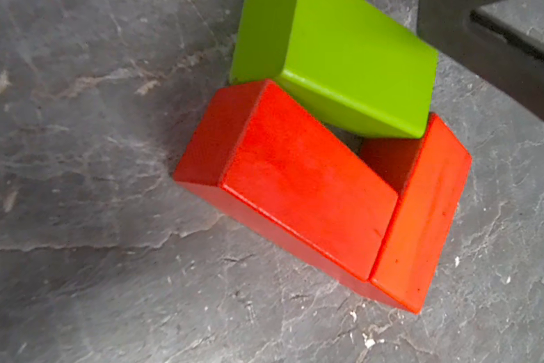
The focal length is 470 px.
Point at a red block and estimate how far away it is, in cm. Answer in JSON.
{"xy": [264, 164], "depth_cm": 11.5}
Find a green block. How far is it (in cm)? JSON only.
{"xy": [356, 68], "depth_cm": 13.3}
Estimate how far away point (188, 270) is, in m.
0.136
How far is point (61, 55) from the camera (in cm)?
11.2
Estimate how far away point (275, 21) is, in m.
0.125
